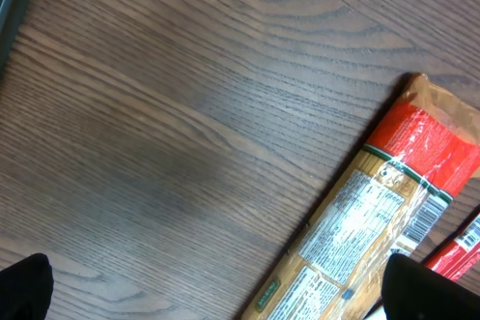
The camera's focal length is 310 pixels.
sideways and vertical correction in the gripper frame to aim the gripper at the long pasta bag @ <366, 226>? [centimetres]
Move the gripper 11.6 cm right and 7.5 cm down.

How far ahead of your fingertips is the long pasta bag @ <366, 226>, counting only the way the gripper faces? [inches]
It's 4.7 in.

